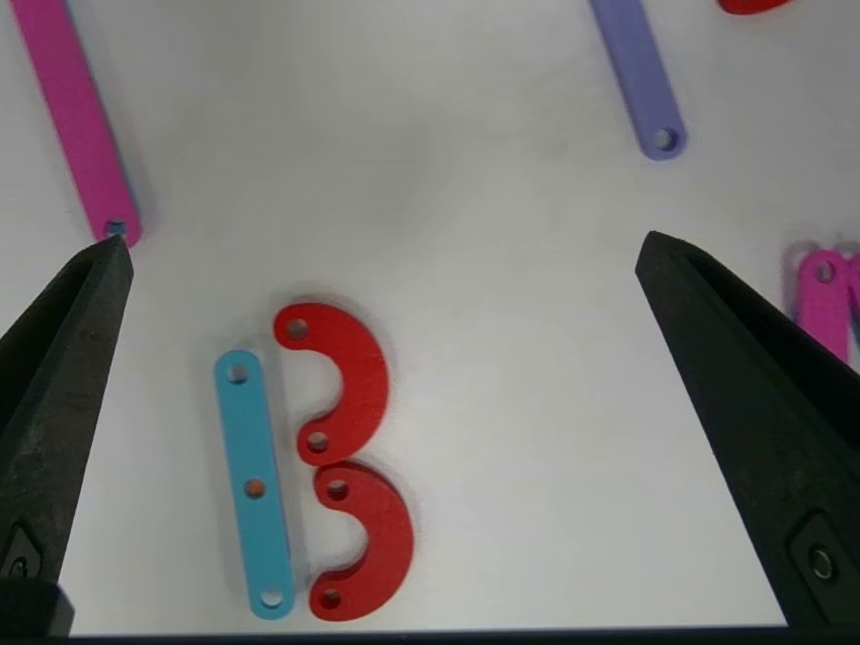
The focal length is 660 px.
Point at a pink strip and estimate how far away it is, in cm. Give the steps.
Location: (37, 1)
Edges: (46, 100), (93, 84)
Size in pixels = sqrt((93 - 46)^2 + (100 - 84)^2) = 50 px
True size: about 2.0 cm
Distance = focal length * true size / size in pixels = 660 * 2.0 / 50 = 26.4 cm
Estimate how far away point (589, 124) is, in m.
0.281
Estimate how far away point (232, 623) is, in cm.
29.5
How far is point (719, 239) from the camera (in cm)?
28.5
